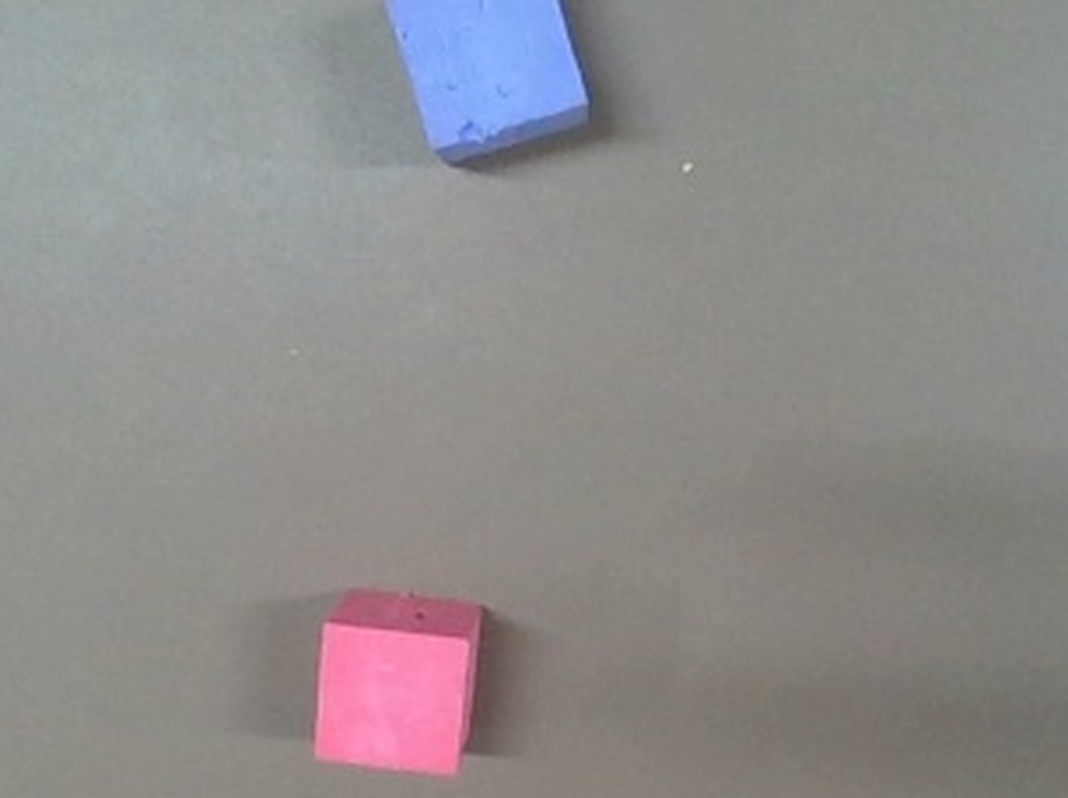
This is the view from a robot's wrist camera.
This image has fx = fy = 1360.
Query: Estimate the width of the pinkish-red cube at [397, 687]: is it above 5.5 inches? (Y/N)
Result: N
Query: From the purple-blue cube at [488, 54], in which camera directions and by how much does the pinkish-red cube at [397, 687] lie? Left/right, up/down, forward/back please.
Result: left: 1.5 inches; down: 9.4 inches; forward: 2.0 inches
